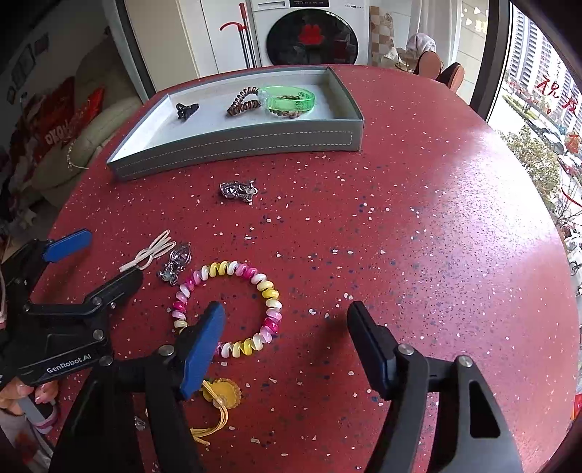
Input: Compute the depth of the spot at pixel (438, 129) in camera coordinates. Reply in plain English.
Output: That's 0.223 m.
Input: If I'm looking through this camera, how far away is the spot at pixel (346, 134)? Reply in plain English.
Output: Looks like 0.182 m.
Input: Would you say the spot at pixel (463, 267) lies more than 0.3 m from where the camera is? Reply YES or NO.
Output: NO.
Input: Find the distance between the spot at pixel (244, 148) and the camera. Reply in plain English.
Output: It's about 0.200 m away.
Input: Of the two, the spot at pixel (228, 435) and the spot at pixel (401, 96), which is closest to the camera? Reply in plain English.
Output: That's the spot at pixel (228, 435).
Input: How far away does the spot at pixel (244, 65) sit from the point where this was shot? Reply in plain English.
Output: It's 0.965 m away.
